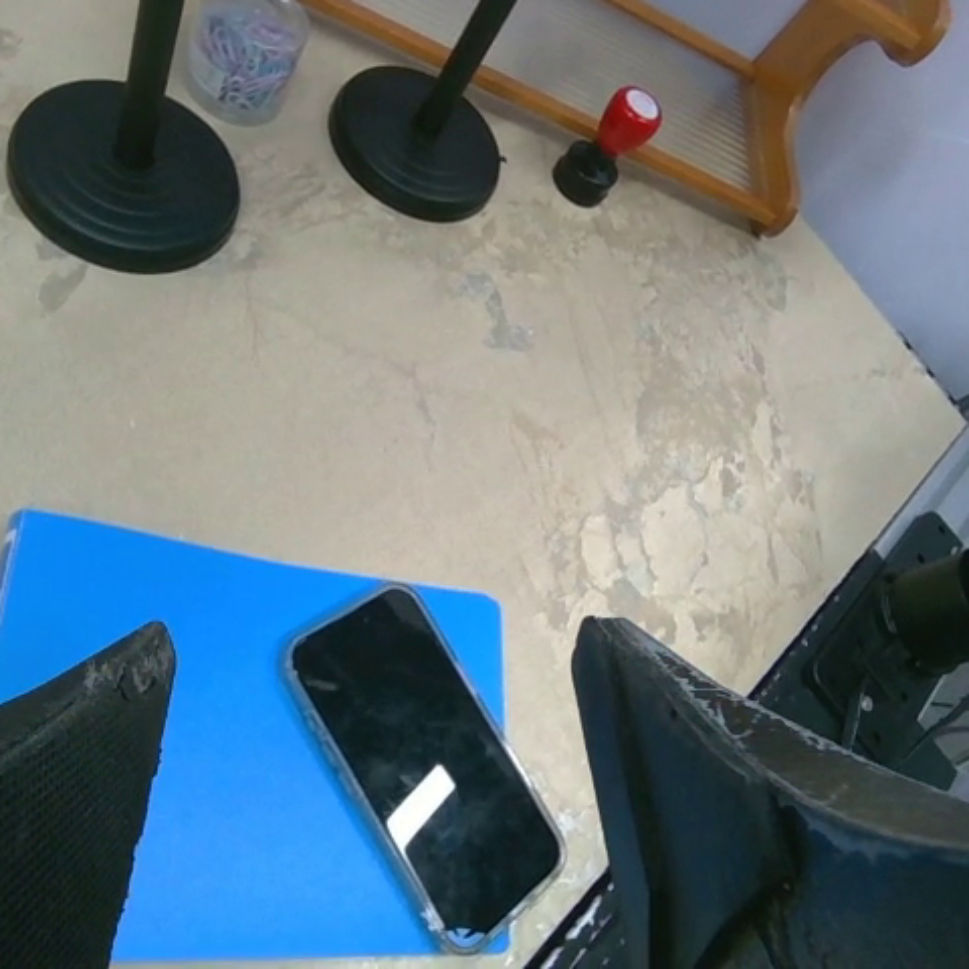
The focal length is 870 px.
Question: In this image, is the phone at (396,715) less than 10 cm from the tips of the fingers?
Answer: no

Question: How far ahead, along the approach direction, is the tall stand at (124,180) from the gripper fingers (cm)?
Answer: Something like 31.8 cm.

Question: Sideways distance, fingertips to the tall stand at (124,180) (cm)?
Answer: About 14.5 cm left, I think.

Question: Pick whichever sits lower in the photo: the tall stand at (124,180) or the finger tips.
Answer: In the photo, the finger tips appear lower than the tall stand at (124,180).

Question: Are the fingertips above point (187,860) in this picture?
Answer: Yes.

